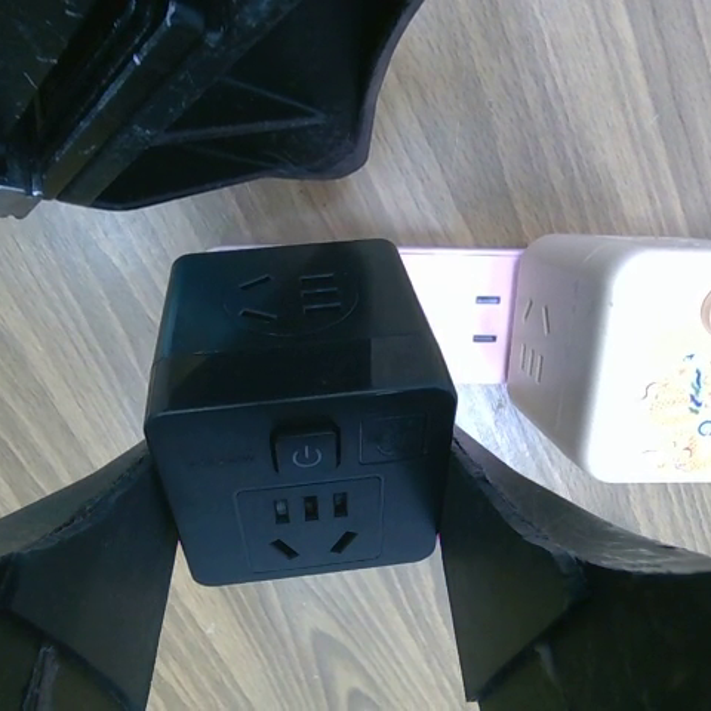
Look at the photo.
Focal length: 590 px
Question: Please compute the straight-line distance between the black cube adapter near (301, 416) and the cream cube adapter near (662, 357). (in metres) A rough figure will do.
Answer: About 0.08 m

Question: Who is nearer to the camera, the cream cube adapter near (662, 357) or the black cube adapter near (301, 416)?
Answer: The black cube adapter

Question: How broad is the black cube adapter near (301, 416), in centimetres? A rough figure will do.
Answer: About 6 cm

